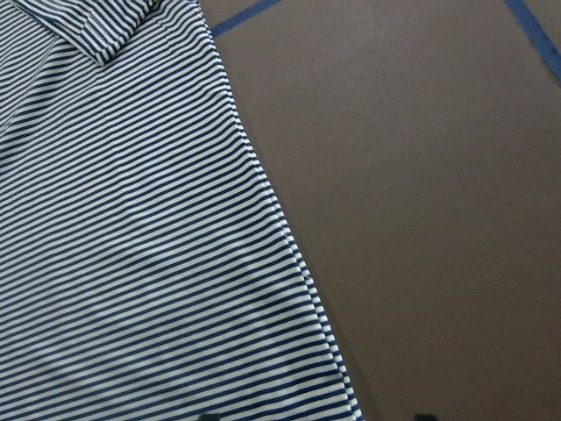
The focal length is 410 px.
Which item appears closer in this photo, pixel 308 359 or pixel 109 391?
pixel 308 359

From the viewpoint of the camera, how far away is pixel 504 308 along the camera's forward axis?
0.765 ft

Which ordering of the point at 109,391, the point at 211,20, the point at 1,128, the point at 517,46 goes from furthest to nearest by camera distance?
the point at 1,128 > the point at 211,20 > the point at 109,391 > the point at 517,46

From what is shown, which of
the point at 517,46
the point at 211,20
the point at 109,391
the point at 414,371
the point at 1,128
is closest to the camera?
the point at 414,371

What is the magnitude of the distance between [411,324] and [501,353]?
50mm

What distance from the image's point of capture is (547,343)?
0.22 m

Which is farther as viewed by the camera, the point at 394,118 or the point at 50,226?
the point at 50,226

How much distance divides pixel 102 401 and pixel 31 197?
17.8cm

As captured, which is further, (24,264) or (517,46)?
(24,264)

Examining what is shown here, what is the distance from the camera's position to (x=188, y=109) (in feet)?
1.04

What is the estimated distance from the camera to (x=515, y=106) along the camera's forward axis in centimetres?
25.3

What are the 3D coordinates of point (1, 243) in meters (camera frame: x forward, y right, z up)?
(0.344, -0.239, -0.029)

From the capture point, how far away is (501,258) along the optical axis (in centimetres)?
23.9

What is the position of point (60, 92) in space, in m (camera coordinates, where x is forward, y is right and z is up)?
(0.361, -0.197, 0.104)

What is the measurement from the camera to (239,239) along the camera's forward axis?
0.28m

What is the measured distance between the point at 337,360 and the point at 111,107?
0.27m

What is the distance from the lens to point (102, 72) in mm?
349

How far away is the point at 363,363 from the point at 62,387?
0.729 feet

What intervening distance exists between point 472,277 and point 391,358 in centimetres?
6.8

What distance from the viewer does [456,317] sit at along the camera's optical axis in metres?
0.24

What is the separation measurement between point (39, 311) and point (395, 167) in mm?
292

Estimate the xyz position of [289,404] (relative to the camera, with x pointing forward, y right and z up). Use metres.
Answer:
(0.252, 0.005, -0.122)

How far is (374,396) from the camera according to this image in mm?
243
